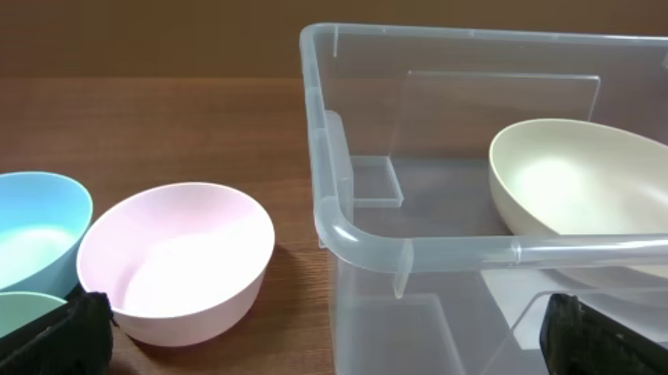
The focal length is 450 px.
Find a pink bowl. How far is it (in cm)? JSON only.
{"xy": [177, 247], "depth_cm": 33.0}
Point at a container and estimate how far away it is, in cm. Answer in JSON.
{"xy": [443, 284], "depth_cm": 18.5}
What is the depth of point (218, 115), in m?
0.518
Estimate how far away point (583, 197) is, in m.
0.383
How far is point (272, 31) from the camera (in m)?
0.581
